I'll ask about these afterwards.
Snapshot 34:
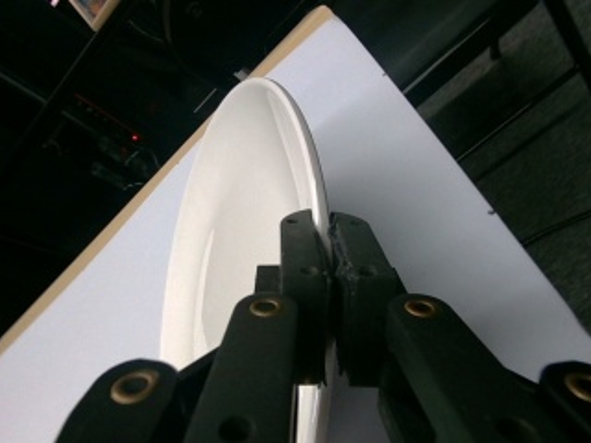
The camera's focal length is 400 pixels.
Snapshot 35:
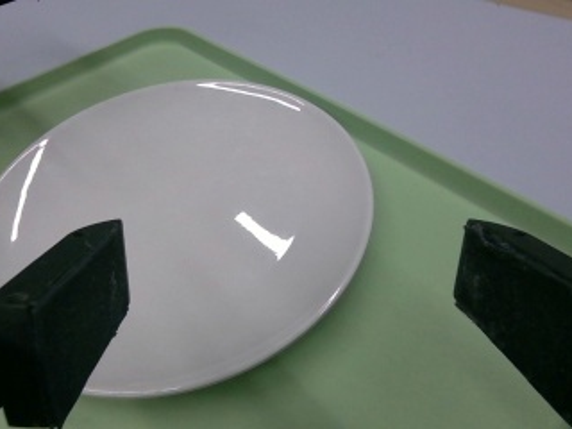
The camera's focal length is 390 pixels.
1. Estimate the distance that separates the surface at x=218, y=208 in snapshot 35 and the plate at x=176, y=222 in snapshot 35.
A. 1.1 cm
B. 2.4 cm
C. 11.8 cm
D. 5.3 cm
B
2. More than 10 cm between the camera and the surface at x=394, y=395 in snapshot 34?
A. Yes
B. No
B
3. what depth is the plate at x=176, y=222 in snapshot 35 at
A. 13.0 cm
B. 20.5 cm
B
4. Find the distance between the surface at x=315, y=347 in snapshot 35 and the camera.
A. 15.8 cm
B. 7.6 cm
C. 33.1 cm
A
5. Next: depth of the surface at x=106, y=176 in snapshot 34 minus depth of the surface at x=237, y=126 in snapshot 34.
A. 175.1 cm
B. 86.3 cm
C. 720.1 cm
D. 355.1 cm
A
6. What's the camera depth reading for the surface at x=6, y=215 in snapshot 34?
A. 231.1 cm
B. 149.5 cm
B
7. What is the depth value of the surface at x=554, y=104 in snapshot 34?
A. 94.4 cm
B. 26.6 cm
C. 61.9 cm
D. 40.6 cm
A
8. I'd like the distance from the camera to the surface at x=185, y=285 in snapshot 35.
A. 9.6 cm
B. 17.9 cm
B
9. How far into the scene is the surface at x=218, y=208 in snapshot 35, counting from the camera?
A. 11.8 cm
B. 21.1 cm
B
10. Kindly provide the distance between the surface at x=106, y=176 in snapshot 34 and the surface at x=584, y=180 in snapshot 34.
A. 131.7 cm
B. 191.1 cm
B
